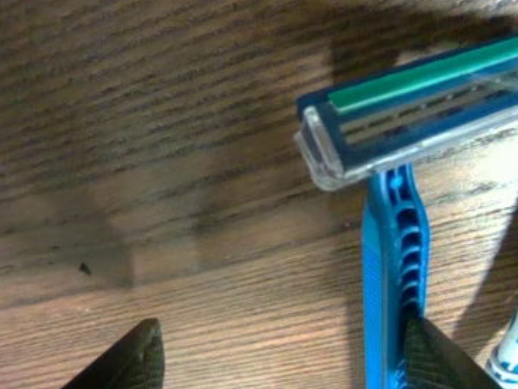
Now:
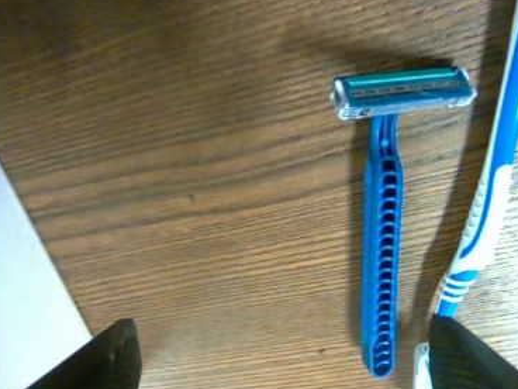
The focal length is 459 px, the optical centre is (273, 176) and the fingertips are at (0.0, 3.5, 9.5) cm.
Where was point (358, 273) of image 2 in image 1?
[358, 349]
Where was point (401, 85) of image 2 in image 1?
[434, 95]
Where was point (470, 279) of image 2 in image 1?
out of view
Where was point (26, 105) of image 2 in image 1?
out of view
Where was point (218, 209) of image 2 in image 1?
[129, 281]
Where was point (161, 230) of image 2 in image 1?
[50, 311]
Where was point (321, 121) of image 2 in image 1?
[277, 144]
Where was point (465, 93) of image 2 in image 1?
out of view
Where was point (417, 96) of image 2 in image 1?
[463, 114]
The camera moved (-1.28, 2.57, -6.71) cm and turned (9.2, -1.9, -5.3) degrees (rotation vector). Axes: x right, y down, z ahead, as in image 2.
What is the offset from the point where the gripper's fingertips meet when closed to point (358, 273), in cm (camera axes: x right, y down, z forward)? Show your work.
Match in image 1: (358, 349)
Lens distortion: small
Corrected for the turn = (358, 349) rotated by (-9.2, 1.9, 5.3) degrees = (360, 450)
Disparity in y = 450 - 273 = 177 px
Pixels from centre = 450 - 176 = 274 px
Depth = (focal length * move down - pixels from centre * move ahead) / disparity = (459 * 2.57 - 274 * (-6.71)) / 177 = (1179.63 - (-1838.54)) / 177 = 3018.17 / 177 = 17.1 cm
Right of the camera = (x - centre x) * depth / focal length = (358 - 273) * 17.1 / 459 = 3.2 cm
Down from the camera = (y - centre y) * depth / focal length = (273 - 176) * 17.1 / 459 = 3.6 cm
From the fingertips = (right, down, depth) - fingertips = (3.2, 3.6, 17.1) - (0.0, 3.5, 9.5) = (3.2, 0.1, 7.6) cm
Would the fingertips close on that exact spot? no
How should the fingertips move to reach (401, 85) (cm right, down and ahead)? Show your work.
Match in image 1: (434, 95)
Lens distortion: small
Corrected for the turn = (434, 95) rotated by (-9.2, 1.9, 5.3) degrees = (453, 185)
Disparity in y = 185 - 85 = 100 px
Pixels from centre = 185 - 176 = 9 px
Depth = (focal length * move down - pixels from centre * move ahead) / disparity = (459 * 2.57 - 9 * (-6.71)) / 100 = (1179.63 - (-60.39)) / 100 = 1240.02 / 100 = 12.4 cm
Right of the camera = (x - centre x) * depth / focal length = (401 - 273) * 12.4 / 459 = 3.5 cm
Down from the camera = (y - centre y) * depth / focal length = (85 - 176) * 12.4 / 459 = -2.5 cm
From the fingertips = (right, down, depth) - fingertips = (3.5, -2.5, 12.4) - (0.0, 3.5, 9.5) = (3.5, -6.0, 2.9) cm
Would the fingertips close on that exact spot? no
